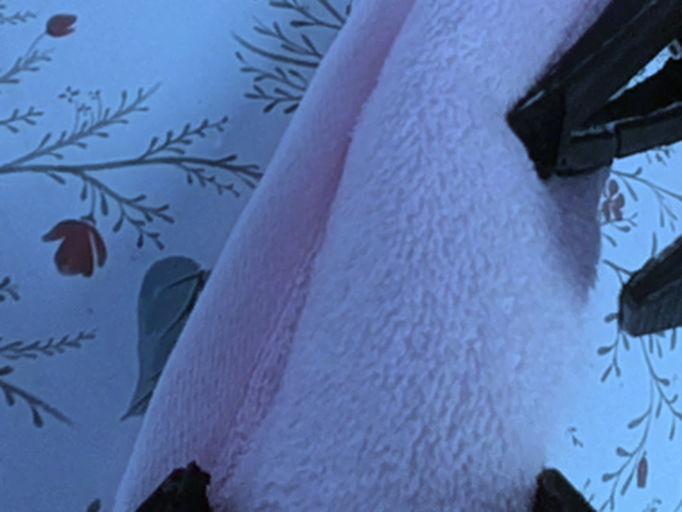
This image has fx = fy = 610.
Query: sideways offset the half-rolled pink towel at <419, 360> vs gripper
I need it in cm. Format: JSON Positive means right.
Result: {"right_cm": 0.8}
